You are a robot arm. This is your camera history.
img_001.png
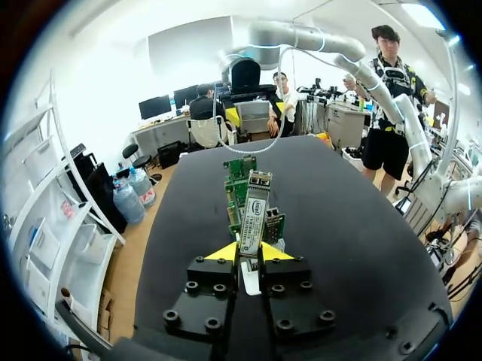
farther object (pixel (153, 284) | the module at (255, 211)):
pixel (153, 284)
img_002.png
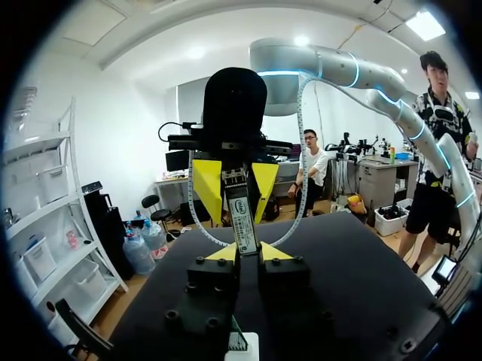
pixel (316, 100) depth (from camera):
2.475 meters
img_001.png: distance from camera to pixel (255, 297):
0.217 meters
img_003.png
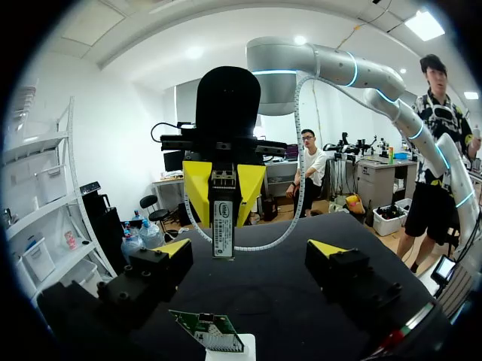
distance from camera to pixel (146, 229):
1.371 meters
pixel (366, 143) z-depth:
2.384 meters
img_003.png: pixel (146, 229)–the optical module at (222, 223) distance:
1.698 meters
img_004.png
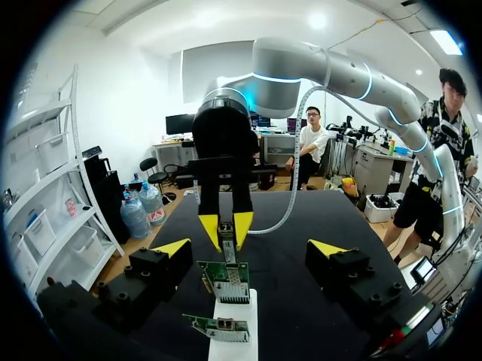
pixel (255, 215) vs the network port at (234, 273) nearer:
the network port at (234, 273)
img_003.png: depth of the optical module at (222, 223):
0.119 meters
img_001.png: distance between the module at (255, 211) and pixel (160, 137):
3.310 meters
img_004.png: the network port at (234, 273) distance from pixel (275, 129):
2.515 meters
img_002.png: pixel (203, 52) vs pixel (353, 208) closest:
pixel (353, 208)
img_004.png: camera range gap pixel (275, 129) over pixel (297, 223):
1.986 meters
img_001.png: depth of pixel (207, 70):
2.244 meters
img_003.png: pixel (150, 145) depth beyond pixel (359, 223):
1.909 meters
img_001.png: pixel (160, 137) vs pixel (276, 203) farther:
pixel (160, 137)
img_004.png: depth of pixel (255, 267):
0.326 meters
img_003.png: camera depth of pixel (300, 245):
0.421 meters
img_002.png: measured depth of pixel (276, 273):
0.072 meters
